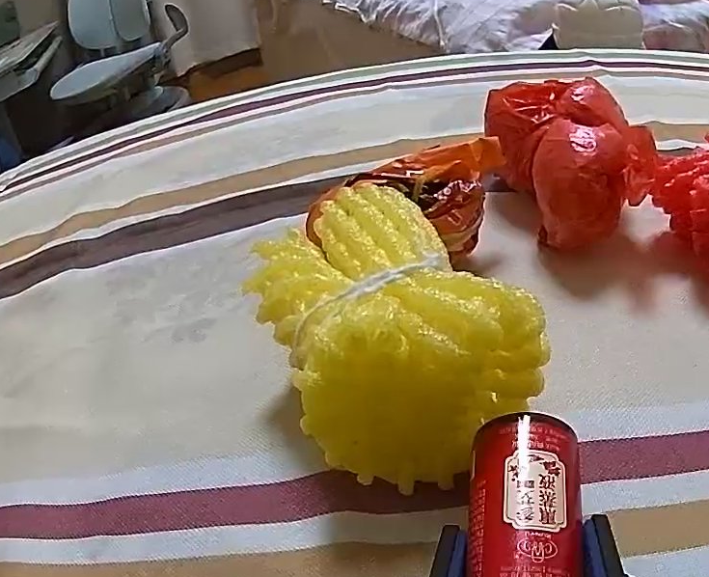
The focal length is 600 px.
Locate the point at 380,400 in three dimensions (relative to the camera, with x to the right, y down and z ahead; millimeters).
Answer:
(5, 22, 115)

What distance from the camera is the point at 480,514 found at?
0.104 metres

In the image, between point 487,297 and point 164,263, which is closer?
point 487,297

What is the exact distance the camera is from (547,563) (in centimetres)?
9.1

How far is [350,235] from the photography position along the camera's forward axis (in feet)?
0.457

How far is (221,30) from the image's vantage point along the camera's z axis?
2.574 metres

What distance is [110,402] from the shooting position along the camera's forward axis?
0.599 ft

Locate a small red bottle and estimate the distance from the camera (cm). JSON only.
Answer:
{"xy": [526, 540], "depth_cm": 9.4}

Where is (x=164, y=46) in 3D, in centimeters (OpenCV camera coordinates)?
(-76.6, -92.1, 204.9)

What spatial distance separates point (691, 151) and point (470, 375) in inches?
7.61

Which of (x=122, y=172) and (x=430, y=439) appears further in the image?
(x=122, y=172)

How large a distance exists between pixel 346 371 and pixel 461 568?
4.3 centimetres

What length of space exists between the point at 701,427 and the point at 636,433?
0.70 inches

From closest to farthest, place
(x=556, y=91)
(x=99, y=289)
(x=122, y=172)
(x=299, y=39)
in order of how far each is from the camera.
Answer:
(x=556, y=91) → (x=99, y=289) → (x=122, y=172) → (x=299, y=39)

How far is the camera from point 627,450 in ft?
0.415

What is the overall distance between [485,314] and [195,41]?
2850mm

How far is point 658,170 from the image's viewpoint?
0.560 feet

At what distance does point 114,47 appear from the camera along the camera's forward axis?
216.8 centimetres
